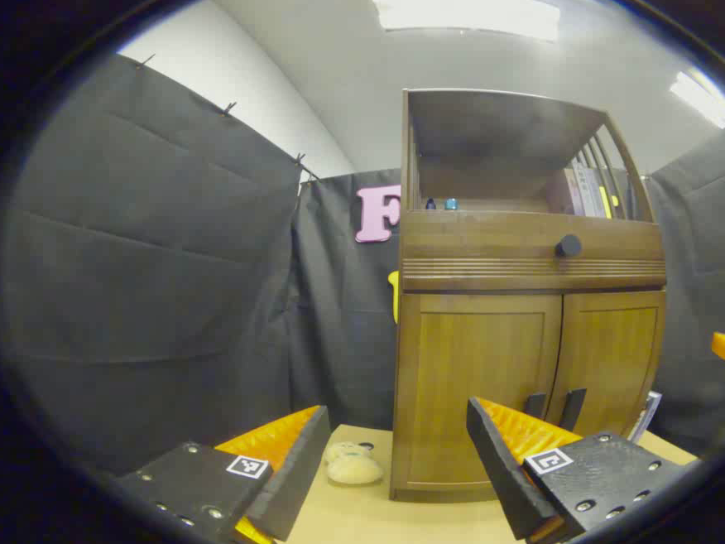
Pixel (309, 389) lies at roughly 122.9 cm from the camera.
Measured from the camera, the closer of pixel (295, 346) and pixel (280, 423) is pixel (280, 423).
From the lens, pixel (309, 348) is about 125.8 cm away.
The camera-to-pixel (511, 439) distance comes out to 8.0 cm.
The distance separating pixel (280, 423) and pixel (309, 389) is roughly 129.1 cm.
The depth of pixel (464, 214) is 40.3 cm.
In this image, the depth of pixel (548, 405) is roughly 32.0 cm.
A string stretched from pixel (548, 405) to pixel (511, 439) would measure 39.4 cm.
